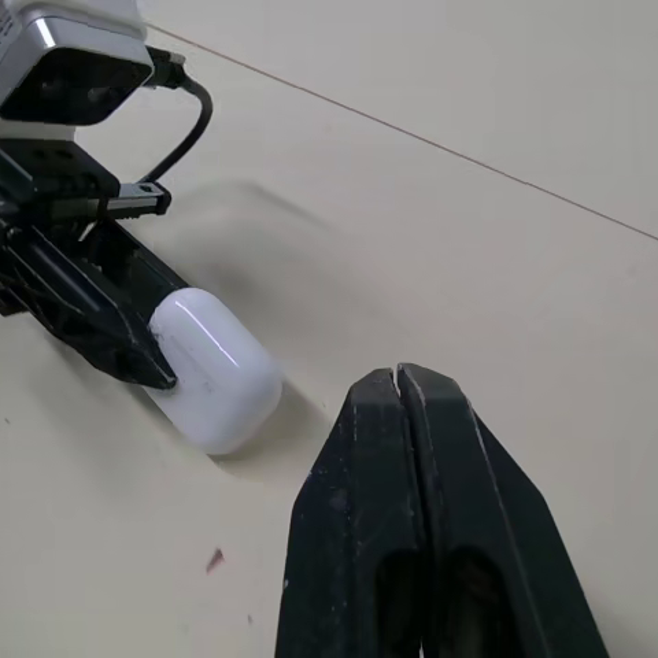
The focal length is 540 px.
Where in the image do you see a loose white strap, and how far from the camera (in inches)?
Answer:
This image doesn't seem to have a loose white strap in it.
